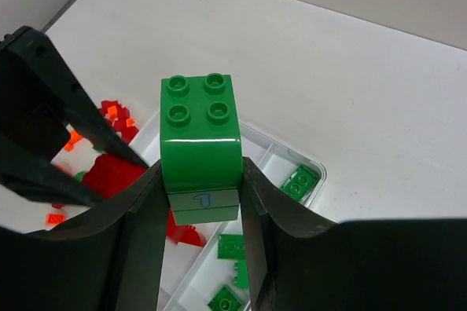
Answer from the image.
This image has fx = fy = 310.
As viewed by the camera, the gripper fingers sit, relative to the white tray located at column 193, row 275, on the right.
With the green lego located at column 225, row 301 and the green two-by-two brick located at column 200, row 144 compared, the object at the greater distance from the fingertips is the green lego.
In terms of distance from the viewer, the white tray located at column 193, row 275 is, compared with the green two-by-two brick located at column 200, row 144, farther.
